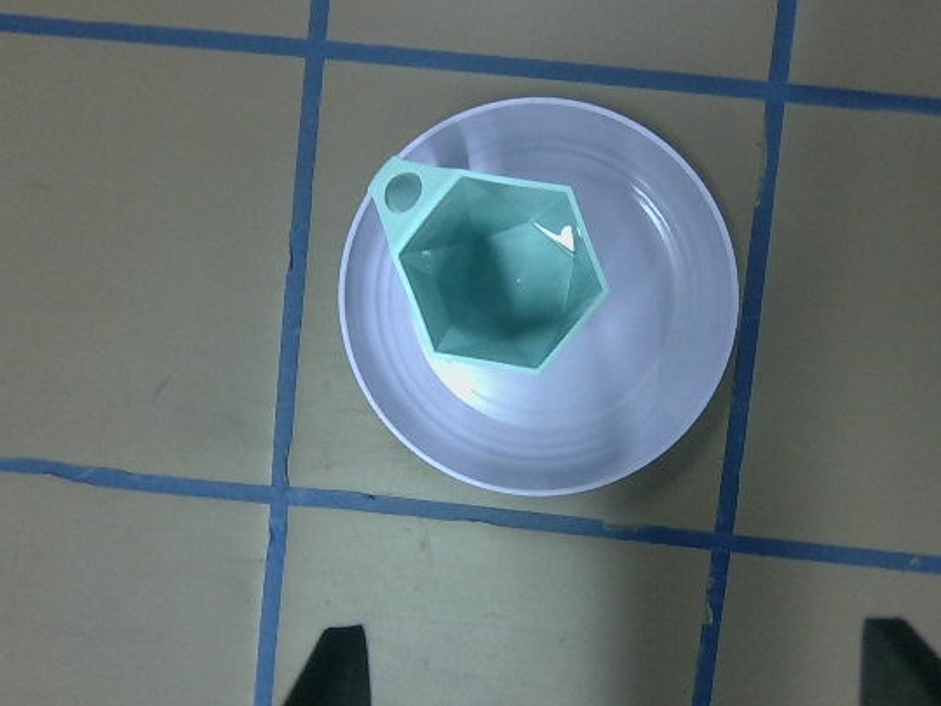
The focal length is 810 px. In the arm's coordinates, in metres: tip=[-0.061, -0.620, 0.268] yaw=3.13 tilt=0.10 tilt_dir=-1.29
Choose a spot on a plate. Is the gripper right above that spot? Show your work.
Plate: at (567, 429)
Where the gripper would land: (589, 450)
Offset right in the image ≈ -0.011 m
Offset up in the image ≈ 0.010 m
Image right, in the arm's axes = (cos(yaw), sin(yaw)) = (cos(3.13), sin(3.13)) = (-1.000, 0.012)
Image up, in the arm's axes = (-sin(yaw), cos(yaw)) = (-0.012, -1.000)
Move = offset right × image right + offset up × image up = -0.011 × (-1.000, 0.012) + 0.010 × (-0.012, -1.000) = (0.011, -0.010) m
Target = tip + move = (-0.061, -0.620) + (0.011, -0.010) = (-0.050, -0.630) m
Distance to move = √(0.011² + (-0.010)²) = 0.015 m
Lined up (within 0.02 m)? 0.015 < 0.02, so yes
